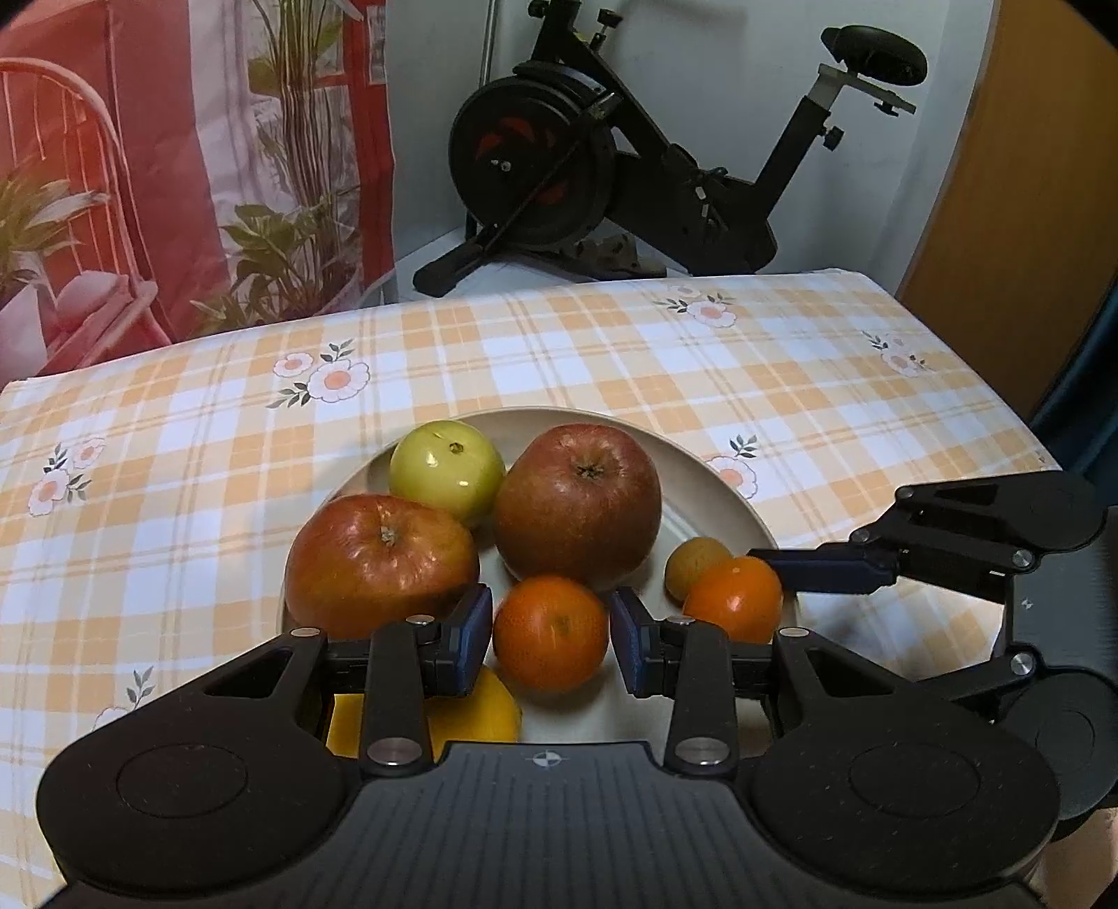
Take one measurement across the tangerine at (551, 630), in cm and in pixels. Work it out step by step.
Actual size ≈ 4.0 cm
Edges: (551, 575), (551, 696)
Size in the image = 696 - 575 = 121 px
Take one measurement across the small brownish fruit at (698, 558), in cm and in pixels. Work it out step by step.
Actual size ≈ 2.9 cm
Edges: (664, 589), (718, 541)
Size in the image = √((718 - 664)² + (589 - 541)²) = 72 px
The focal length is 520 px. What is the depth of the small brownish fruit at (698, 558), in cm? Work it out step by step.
Depth = focal length × actual size / size in the image = 520 × 2.9 / 72 = 20.9 cm
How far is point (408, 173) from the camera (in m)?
1.197
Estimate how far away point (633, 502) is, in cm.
18.2
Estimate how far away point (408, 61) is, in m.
0.961
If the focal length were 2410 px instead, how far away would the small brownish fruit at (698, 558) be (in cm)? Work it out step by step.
Depth = focal length × actual size / size in the image = 2410 × 2.9 / 72 = 97.1 cm
